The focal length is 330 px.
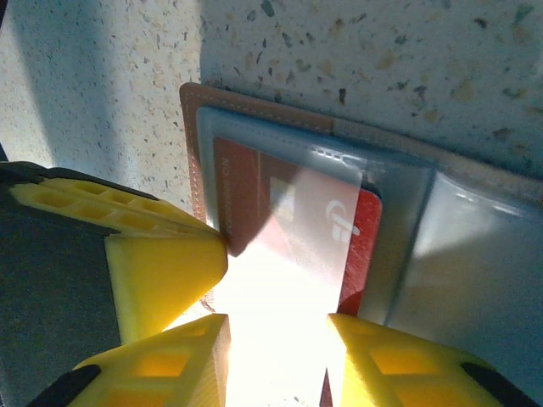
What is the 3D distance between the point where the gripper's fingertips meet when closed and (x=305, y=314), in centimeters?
2.2

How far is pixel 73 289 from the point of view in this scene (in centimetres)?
8.3

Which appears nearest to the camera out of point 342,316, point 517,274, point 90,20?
point 517,274

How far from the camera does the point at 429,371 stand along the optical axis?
62 millimetres

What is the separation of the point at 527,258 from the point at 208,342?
6.5 centimetres

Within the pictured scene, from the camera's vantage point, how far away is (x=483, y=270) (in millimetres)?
66

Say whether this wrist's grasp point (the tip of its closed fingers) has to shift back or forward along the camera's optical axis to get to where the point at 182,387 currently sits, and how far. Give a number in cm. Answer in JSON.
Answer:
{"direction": "back", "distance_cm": 3.7}

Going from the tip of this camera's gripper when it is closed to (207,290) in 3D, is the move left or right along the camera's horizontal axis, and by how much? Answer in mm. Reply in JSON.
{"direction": "left", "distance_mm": 23}

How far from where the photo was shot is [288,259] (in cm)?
10.6

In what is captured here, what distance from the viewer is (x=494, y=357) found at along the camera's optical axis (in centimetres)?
7.2

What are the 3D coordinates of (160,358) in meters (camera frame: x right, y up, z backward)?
(-0.024, -0.032, -0.071)

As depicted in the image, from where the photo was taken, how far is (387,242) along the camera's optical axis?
7.9cm

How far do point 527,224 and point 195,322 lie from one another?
74mm

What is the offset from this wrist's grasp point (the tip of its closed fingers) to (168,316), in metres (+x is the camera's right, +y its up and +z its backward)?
(-0.032, 0.002, -0.004)

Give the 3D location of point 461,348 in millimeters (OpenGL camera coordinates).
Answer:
(44, -33, -77)

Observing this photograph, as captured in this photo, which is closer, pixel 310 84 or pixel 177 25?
pixel 310 84

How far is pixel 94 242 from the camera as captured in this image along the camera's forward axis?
3.21 inches

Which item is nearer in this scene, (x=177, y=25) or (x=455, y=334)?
(x=455, y=334)

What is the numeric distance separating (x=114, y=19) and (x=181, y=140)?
5.6cm

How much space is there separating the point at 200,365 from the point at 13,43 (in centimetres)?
29.0

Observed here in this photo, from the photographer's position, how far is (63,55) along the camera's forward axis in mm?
184

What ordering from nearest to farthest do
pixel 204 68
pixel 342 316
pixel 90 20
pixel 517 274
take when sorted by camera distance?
pixel 517 274, pixel 342 316, pixel 204 68, pixel 90 20

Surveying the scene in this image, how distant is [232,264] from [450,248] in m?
0.085

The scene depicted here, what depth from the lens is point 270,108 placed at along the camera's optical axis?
0.301 feet

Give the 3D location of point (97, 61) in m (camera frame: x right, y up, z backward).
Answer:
(-0.083, 0.069, -0.157)

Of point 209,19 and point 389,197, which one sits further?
point 209,19

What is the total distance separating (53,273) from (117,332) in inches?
0.88
